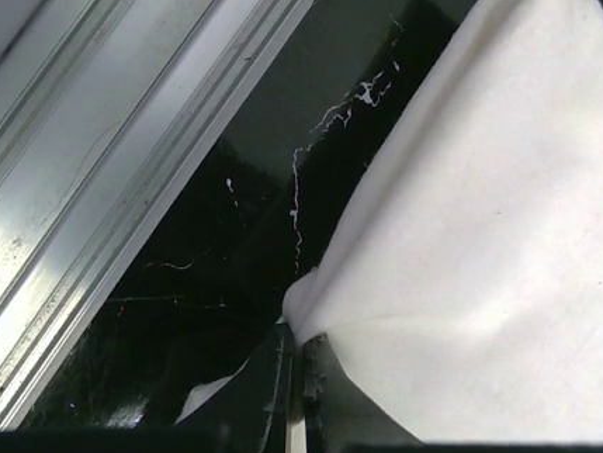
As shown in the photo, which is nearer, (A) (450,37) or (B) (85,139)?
(B) (85,139)

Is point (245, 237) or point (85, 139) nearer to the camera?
point (85, 139)

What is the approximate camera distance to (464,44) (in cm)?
15.9

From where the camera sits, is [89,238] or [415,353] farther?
[415,353]

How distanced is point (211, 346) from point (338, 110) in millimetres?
80

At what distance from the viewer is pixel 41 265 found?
14.2cm

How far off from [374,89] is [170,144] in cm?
6.4

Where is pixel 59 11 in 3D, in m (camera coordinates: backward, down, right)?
(-0.139, -0.052, -0.059)

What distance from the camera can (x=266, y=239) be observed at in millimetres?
165

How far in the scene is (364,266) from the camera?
0.496 ft

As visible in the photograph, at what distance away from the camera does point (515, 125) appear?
0.17 meters

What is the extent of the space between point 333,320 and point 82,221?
0.07m

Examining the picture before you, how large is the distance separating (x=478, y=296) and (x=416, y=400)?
0.127ft

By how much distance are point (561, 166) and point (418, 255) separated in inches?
2.43

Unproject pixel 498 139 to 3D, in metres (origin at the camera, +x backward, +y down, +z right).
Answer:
(-0.166, -0.026, 0.059)

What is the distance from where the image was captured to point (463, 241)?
0.17m

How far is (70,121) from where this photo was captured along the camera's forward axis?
0.463 ft

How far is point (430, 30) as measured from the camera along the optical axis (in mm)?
177

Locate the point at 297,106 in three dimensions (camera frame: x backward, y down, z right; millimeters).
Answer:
(-165, -35, -1)

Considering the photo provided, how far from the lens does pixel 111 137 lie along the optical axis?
0.14 meters

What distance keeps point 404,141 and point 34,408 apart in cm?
12.5
